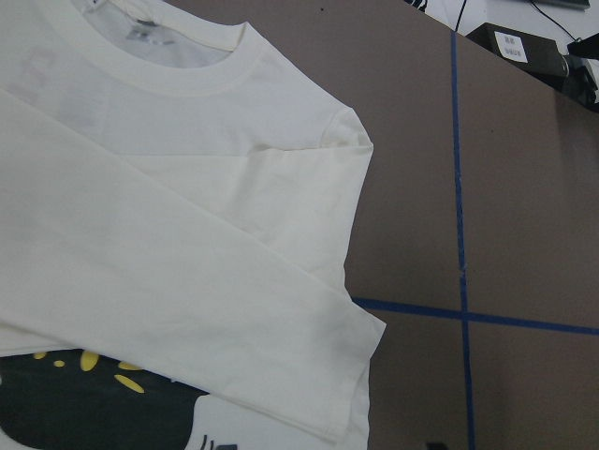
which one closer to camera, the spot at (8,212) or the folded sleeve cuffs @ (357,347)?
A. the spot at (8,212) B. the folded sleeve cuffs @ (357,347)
A.

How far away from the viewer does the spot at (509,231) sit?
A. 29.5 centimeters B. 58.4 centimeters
B.

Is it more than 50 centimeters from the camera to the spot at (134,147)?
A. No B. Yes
A.

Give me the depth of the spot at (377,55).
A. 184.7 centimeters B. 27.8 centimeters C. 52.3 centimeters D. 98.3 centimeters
C.

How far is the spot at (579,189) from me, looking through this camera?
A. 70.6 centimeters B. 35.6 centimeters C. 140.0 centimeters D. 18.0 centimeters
A.

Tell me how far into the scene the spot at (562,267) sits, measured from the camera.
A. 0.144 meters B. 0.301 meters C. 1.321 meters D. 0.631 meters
D.

